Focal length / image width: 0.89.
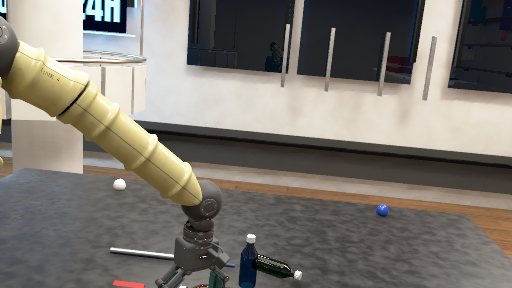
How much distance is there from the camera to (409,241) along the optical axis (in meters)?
1.80

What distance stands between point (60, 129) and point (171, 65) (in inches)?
108.75

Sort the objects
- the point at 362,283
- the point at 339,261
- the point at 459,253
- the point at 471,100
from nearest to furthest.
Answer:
the point at 362,283 → the point at 339,261 → the point at 459,253 → the point at 471,100

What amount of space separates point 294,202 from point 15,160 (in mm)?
1937

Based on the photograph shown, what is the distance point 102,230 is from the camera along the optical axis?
166.8 cm

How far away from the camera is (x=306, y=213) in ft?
6.59

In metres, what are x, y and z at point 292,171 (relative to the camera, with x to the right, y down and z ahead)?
(0.446, 0.336, 5.594)

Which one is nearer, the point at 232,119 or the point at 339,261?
the point at 339,261

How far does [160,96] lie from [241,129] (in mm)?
1077

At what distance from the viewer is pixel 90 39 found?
5.57 metres

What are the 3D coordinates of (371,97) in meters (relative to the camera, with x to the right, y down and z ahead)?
(1.369, -0.551, 5.430)

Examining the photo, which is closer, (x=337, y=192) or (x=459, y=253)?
(x=459, y=253)

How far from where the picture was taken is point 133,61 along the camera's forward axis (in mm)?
2830

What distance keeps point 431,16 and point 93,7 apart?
3.87 m

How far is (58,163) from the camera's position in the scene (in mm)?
2974

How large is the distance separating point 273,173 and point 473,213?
7.822 ft

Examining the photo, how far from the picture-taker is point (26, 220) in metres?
1.70

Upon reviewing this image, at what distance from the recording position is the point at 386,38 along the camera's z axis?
5007 mm

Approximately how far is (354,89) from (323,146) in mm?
768

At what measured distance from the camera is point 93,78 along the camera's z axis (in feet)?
8.50

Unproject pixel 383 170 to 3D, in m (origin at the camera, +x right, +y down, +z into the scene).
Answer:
(1.529, 0.318, 5.496)

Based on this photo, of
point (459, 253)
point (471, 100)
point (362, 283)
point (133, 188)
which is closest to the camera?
point (362, 283)

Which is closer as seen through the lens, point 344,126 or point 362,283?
point 362,283
